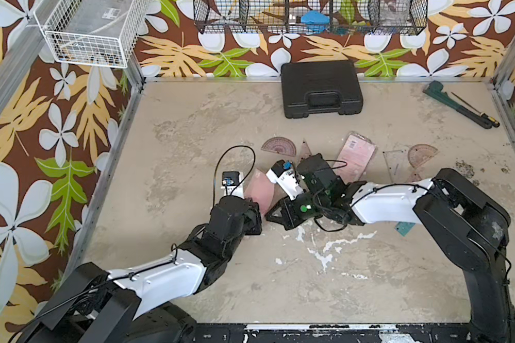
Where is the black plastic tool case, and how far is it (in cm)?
(308, 86), 117.1 cm
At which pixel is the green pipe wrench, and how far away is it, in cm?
(434, 88), 119.5 cm
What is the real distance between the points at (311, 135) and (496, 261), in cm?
61.8
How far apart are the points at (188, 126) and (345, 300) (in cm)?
63.7
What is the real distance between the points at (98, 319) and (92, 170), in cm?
68.2
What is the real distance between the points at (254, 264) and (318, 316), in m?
0.18
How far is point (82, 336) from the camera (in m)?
0.42
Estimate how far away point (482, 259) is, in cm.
51.4
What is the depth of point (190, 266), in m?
0.60
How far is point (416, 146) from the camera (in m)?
1.07
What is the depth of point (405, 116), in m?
1.14
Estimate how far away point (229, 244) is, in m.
0.70
